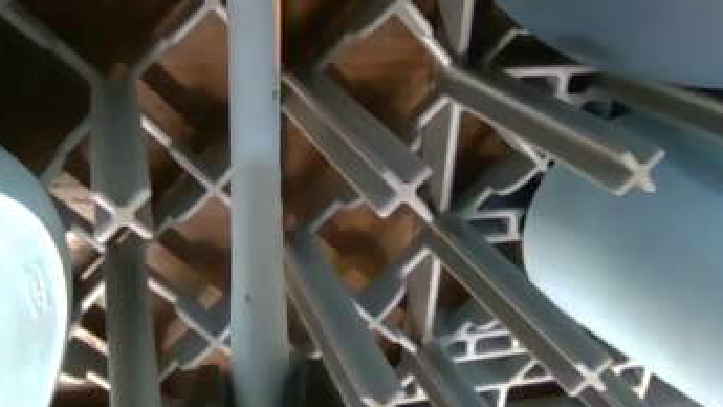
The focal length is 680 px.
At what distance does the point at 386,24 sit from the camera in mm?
209

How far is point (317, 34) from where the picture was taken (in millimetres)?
203

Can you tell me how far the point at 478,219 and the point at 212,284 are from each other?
0.094 m

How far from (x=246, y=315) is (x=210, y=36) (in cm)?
12.1

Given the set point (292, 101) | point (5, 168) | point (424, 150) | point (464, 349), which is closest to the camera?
point (5, 168)

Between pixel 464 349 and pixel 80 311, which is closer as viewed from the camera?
pixel 80 311

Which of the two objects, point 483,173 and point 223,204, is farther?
point 483,173

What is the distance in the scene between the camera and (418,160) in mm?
138

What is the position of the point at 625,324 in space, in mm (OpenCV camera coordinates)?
(74, 34, 207)

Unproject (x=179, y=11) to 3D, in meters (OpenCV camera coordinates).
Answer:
(-0.052, -0.054, 0.185)

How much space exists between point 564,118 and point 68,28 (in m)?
0.132

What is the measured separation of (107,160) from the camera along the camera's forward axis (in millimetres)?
128

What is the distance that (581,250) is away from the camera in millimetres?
216

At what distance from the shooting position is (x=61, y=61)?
0.583 ft

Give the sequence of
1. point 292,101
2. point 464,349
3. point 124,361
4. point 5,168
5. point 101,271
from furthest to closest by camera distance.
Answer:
point 464,349
point 101,271
point 292,101
point 124,361
point 5,168

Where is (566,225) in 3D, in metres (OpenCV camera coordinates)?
(0.062, 0.006, 0.221)

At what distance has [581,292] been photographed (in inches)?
8.64

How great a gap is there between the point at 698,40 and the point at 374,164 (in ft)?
0.253

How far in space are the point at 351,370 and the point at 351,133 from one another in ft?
0.179

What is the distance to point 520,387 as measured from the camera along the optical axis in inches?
11.84

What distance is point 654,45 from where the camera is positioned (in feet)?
0.525

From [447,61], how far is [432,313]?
0.301ft

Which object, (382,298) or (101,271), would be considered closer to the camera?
(101,271)
